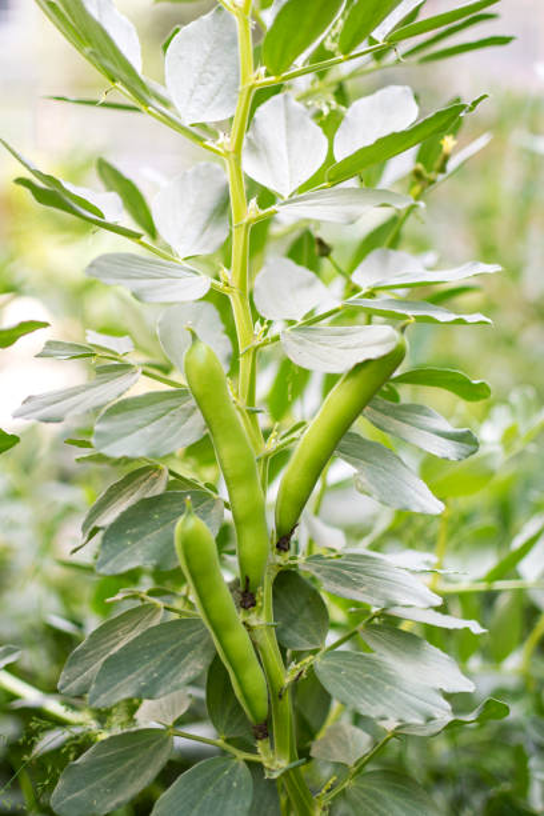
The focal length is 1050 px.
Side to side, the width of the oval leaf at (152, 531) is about 1.3 inches.
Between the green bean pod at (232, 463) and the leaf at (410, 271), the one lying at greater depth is the leaf.
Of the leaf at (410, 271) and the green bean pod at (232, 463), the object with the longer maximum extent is the green bean pod.
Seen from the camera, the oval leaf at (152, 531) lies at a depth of 18.8 inches.
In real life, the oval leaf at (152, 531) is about 2.5 inches long.
